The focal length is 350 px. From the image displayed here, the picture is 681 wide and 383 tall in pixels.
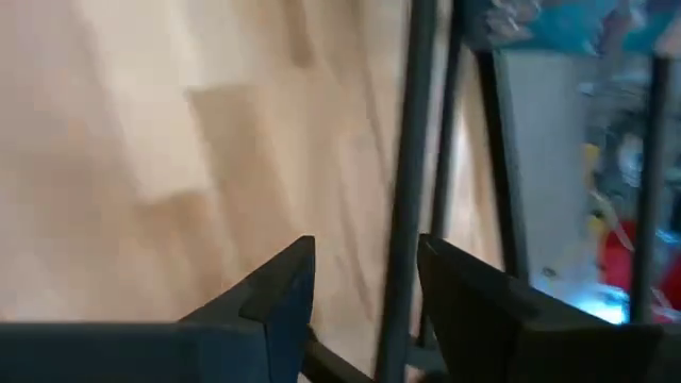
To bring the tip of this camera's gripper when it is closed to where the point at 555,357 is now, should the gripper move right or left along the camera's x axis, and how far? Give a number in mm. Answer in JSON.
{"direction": "right", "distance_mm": 21}

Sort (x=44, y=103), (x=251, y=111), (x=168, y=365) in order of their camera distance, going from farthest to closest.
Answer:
(x=251, y=111), (x=44, y=103), (x=168, y=365)

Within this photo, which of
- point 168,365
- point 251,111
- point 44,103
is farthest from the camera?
point 251,111

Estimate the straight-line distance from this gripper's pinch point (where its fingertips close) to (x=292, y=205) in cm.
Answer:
8.5

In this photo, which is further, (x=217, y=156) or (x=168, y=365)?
(x=217, y=156)

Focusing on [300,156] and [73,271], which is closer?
[73,271]

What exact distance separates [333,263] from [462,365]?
129 mm

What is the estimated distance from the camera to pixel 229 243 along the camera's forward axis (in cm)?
16.7

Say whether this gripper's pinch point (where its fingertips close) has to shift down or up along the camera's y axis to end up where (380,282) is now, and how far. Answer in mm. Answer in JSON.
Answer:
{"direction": "down", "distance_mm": 40}

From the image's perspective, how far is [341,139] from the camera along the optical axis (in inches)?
7.92

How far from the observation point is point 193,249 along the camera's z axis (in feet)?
0.52

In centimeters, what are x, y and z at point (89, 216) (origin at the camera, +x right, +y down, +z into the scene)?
(-9.8, 0.9, 13.4)

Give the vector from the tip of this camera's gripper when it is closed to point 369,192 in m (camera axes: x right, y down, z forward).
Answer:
(0.008, -0.019, 0.107)

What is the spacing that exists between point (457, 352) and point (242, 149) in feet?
0.42

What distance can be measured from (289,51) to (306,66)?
0.01 meters

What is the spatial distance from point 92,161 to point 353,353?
176 mm

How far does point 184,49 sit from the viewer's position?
150 millimetres

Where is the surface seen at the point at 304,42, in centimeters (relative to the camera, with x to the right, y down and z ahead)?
(-1.9, -8.0, 18.4)

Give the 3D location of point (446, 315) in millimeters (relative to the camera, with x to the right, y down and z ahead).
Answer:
(26, 31, 86)

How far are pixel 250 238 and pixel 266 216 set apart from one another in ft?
0.04

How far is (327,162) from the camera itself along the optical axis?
0.20 meters

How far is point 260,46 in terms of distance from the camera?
16.9cm

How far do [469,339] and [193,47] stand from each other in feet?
0.51

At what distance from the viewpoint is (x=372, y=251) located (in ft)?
0.72

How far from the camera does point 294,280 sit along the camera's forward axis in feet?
0.24

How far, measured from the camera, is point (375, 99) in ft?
0.70

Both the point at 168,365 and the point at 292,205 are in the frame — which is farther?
the point at 292,205
